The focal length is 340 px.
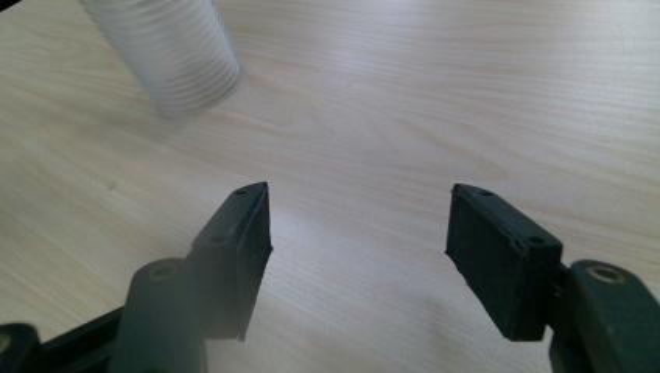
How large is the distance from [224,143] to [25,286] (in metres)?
0.125

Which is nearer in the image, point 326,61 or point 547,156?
point 547,156

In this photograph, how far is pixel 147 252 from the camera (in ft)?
0.561

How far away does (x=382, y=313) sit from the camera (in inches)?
5.32

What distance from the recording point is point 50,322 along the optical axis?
15.7cm

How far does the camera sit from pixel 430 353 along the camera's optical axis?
0.124 meters

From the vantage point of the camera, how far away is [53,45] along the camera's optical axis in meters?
0.338

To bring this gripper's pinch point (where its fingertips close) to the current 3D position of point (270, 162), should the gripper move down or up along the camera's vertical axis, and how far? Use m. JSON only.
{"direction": "up", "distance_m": 0.020}

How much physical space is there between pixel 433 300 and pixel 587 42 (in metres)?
0.195

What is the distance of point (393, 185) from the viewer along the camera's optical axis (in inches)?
6.70

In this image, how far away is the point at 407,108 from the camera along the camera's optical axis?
0.201 metres

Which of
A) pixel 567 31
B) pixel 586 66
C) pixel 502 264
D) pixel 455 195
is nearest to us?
pixel 502 264

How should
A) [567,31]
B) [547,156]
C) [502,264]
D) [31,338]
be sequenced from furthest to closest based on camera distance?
[567,31]
[547,156]
[502,264]
[31,338]

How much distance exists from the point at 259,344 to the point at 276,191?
0.075 metres

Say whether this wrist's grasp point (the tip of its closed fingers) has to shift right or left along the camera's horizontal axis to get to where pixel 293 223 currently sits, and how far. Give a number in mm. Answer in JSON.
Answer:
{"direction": "left", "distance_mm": 27}

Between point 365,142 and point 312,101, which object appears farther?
point 312,101

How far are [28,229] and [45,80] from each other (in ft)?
0.580

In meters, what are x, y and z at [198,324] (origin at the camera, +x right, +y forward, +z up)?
(-0.022, 0.056, -0.023)

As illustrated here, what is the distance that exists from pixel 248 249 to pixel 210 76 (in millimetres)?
173

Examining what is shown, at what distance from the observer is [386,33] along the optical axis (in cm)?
25.1

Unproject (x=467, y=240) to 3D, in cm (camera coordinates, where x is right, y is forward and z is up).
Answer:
(3.8, 9.3, -1.5)

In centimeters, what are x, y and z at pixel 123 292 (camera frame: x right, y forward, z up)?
(-9.8, 15.9, -5.1)

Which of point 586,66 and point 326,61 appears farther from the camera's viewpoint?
point 326,61

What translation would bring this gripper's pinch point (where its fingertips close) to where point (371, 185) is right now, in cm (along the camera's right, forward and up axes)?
(1.2, 6.0, 0.7)

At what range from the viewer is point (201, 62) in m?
0.211

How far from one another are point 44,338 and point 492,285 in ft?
0.611

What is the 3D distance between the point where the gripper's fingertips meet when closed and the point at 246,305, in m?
0.048
